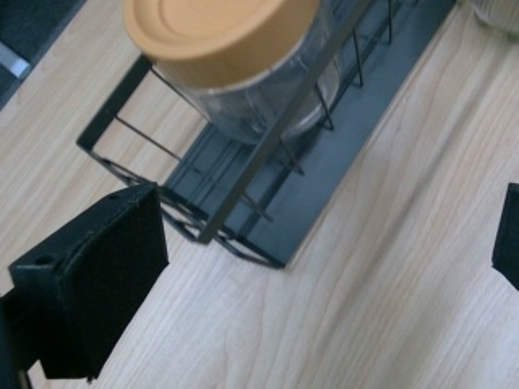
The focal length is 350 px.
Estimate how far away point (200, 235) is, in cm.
13.7
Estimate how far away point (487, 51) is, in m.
0.23
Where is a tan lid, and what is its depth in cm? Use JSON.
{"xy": [213, 42], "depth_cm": 11.9}
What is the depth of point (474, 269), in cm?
19.6
